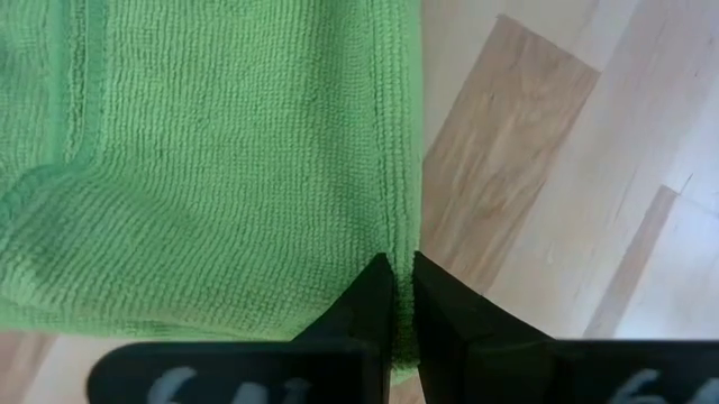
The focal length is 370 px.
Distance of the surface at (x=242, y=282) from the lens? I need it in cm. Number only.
11.8
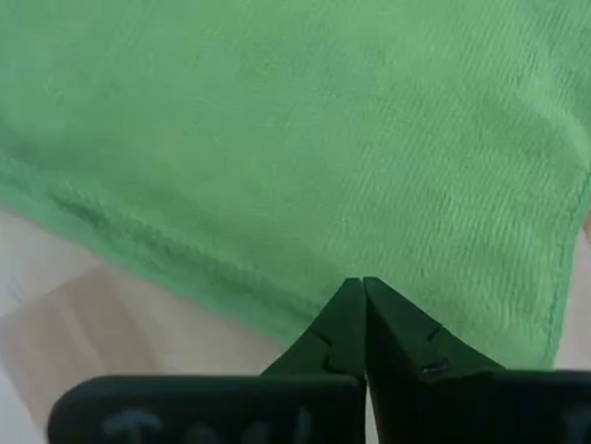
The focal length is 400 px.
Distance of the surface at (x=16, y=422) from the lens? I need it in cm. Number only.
11.7
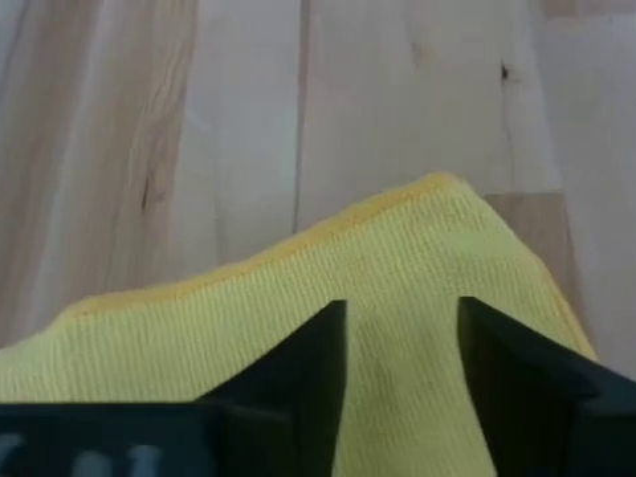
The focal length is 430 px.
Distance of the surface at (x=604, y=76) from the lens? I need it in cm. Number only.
14.8
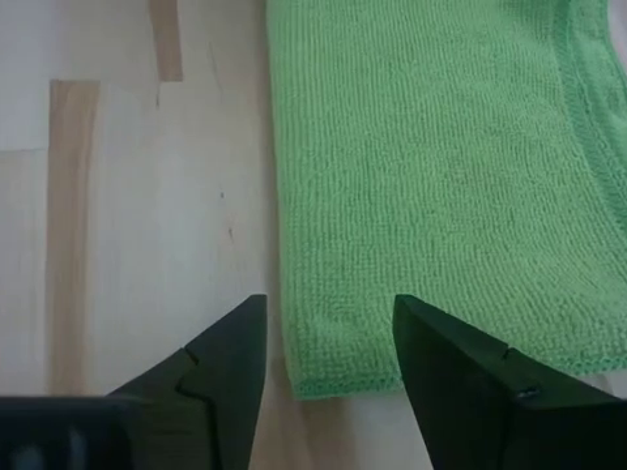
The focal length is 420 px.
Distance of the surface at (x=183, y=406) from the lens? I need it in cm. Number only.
4.6
